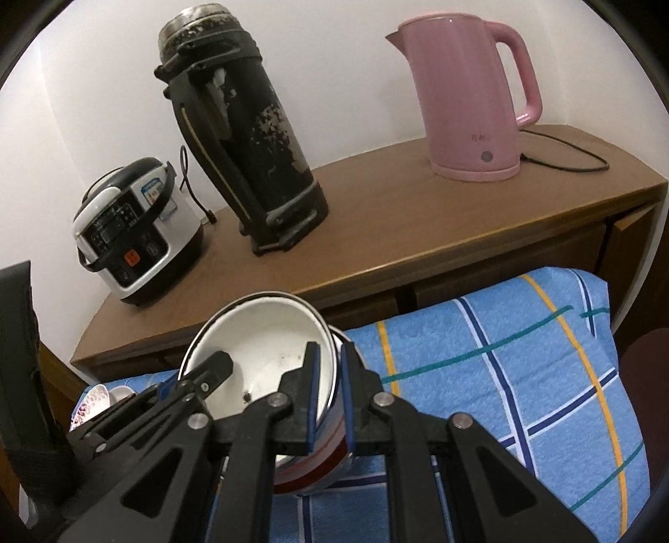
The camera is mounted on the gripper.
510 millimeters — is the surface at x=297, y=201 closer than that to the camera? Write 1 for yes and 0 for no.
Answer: 1
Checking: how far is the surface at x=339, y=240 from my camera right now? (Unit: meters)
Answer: 0.273 meters or so.
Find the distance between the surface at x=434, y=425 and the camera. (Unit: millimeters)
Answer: 68 millimeters, roughly.
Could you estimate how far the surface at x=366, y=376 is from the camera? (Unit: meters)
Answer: 0.094 meters or so.
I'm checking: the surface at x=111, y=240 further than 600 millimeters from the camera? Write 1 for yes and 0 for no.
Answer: 0
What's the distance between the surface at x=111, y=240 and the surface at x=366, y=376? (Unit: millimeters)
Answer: That's roughly 377 millimeters.
